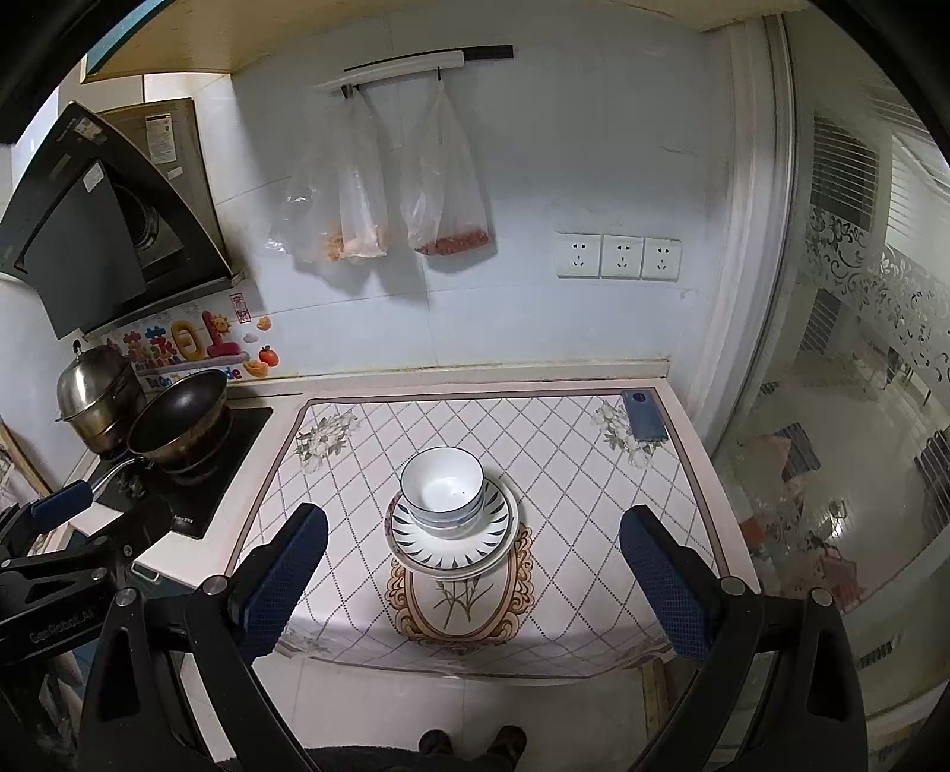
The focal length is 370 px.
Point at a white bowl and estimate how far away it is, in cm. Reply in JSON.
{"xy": [443, 481], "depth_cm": 53.4}
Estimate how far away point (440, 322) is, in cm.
76.4
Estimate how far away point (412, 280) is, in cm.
70.0
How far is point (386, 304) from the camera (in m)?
0.738
